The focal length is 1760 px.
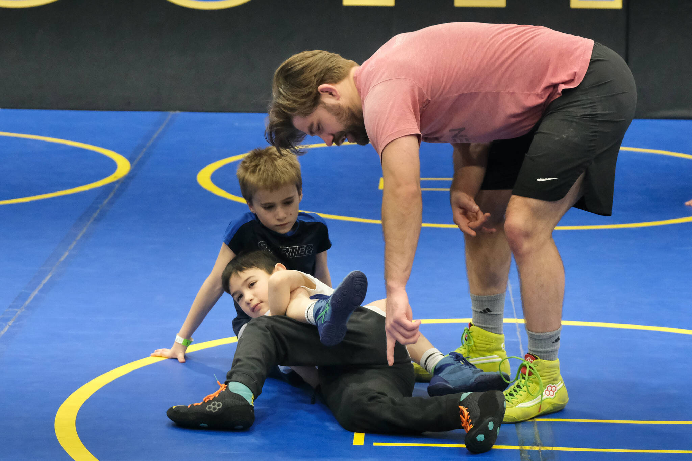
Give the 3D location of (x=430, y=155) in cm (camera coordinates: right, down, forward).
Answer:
(73, -65, 1505)

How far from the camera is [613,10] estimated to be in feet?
57.4

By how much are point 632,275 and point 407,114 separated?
4.17 m

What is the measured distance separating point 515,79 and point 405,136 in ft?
2.45

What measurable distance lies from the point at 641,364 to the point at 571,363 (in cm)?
27

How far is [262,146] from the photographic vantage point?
15.0m

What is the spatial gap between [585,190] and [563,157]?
0.29 meters

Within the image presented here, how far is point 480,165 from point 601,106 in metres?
0.84

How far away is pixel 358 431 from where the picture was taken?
564 centimetres

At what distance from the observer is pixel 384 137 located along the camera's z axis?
4969 millimetres

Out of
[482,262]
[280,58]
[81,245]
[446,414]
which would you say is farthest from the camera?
[280,58]

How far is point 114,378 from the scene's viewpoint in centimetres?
648

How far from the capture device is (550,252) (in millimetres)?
5789

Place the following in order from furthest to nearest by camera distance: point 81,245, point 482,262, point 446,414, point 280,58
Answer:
point 280,58 > point 81,245 > point 482,262 > point 446,414

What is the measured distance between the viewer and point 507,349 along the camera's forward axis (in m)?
7.06

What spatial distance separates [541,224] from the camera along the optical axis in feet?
18.8

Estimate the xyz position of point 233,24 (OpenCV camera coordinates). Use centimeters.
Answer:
(-114, -208, 1777)

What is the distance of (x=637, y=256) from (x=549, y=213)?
3.94m

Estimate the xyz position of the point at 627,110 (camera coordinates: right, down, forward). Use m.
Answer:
(0.92, -0.39, 5.74)

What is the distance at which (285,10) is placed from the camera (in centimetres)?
1773

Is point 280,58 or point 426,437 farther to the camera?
point 280,58

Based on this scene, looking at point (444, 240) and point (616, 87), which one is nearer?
point (616, 87)

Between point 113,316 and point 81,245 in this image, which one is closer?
point 113,316
